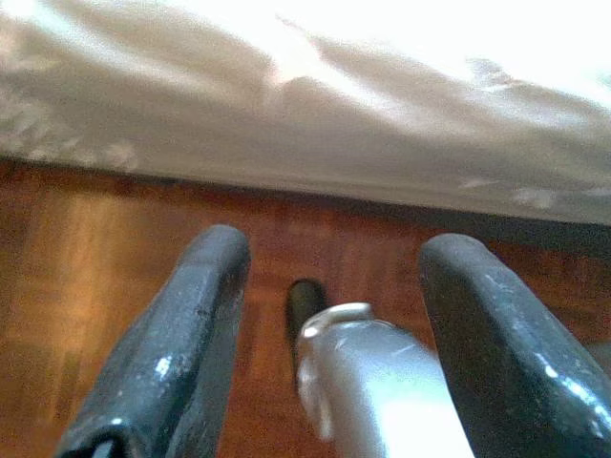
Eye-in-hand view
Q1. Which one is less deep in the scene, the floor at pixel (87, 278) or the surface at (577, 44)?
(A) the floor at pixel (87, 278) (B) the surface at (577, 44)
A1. (B)

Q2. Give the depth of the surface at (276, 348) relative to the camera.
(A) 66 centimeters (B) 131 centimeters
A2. (A)

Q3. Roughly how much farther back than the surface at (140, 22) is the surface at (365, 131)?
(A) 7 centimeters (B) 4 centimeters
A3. (B)

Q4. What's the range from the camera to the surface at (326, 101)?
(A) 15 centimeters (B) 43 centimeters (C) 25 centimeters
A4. (C)

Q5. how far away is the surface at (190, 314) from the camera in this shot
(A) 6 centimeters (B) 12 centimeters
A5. (A)

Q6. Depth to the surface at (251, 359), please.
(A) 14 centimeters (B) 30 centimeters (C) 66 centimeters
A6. (C)

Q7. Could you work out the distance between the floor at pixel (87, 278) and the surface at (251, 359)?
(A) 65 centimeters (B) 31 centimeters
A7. (B)

